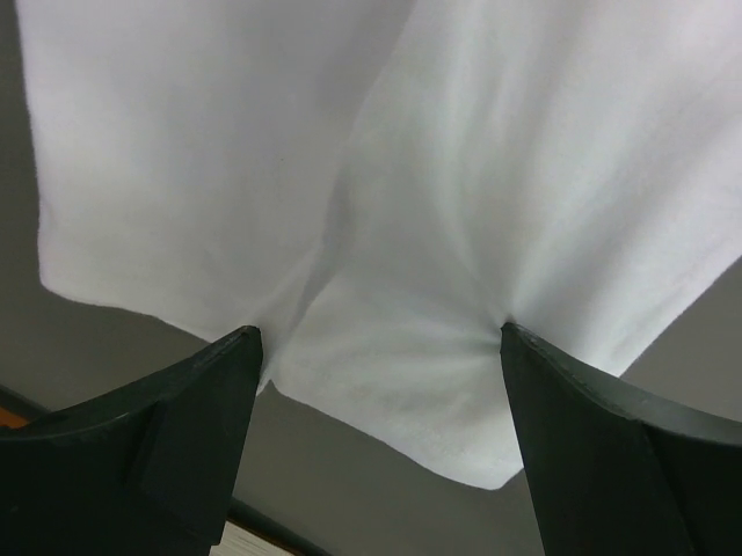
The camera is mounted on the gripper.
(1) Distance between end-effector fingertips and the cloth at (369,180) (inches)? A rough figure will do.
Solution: approx. 2 in
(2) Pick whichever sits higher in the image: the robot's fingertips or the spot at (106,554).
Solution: the robot's fingertips
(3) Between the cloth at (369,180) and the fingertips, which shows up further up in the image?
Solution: the cloth at (369,180)
